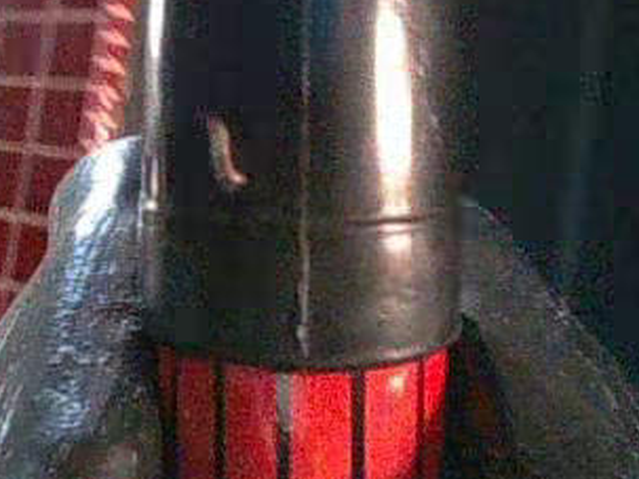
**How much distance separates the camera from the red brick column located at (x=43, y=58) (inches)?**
18.1 in

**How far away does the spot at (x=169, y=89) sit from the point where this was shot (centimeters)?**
6.0 cm

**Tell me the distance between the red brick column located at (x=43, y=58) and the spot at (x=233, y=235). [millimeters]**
440 mm

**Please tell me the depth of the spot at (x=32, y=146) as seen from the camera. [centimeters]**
46.0 cm

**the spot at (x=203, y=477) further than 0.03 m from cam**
yes

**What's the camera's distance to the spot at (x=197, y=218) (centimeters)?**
5.9 cm

